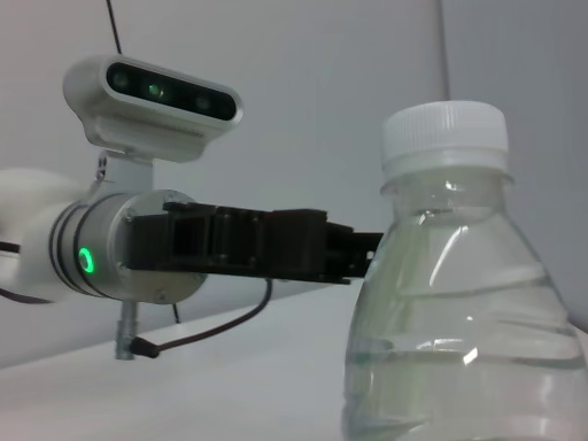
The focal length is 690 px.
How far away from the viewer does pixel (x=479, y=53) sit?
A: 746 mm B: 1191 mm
A: 746 mm

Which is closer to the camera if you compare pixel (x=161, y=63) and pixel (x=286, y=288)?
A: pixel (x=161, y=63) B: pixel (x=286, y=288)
A: pixel (x=161, y=63)

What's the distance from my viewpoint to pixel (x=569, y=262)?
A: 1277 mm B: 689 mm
B: 689 mm

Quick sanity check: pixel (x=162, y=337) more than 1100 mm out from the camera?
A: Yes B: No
B: No

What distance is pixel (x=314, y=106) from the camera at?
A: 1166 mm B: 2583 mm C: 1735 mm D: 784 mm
D: 784 mm

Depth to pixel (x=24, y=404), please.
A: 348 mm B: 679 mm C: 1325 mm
B: 679 mm

